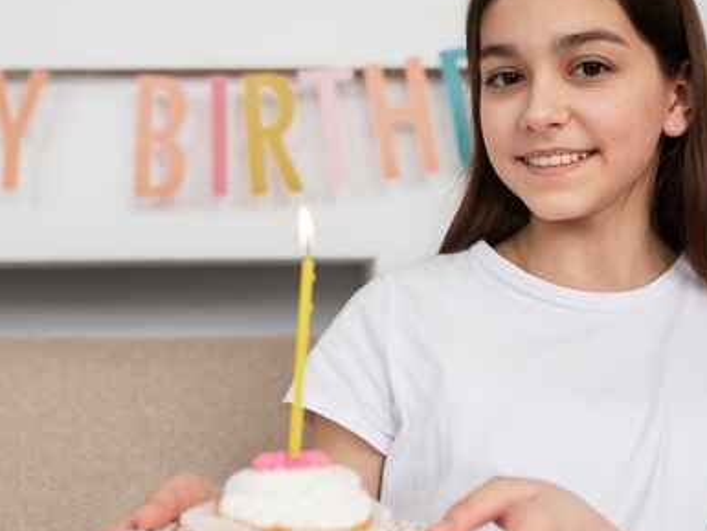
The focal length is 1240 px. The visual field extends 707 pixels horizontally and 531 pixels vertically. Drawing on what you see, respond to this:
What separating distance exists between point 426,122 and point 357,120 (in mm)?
122

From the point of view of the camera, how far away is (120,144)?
6.55ft

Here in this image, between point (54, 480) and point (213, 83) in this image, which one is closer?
point (54, 480)

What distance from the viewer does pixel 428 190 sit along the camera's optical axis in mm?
2017

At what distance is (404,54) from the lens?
6.56 feet

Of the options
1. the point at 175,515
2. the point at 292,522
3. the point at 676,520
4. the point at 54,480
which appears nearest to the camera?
the point at 292,522

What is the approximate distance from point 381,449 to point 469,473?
9 cm

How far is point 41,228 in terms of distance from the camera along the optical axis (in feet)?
6.49

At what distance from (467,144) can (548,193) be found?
875 millimetres

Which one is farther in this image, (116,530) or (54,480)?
(54,480)

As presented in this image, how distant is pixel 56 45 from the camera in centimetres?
196

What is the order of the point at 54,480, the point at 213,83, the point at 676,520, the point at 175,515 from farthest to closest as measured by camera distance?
the point at 213,83
the point at 54,480
the point at 676,520
the point at 175,515

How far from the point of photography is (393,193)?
2.02 meters

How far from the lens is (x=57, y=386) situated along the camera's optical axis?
1.49m

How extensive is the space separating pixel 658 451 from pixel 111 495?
25.5 inches

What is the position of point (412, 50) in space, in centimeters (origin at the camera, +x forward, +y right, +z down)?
(200, 10, -35)

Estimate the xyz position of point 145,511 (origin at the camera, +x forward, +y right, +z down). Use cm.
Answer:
(75, -12, 15)

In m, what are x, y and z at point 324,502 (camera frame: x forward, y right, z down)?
(0.67, -0.02, 0.13)

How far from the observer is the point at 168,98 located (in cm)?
200

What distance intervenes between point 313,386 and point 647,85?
42 cm

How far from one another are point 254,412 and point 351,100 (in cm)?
71

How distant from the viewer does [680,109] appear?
1217 mm
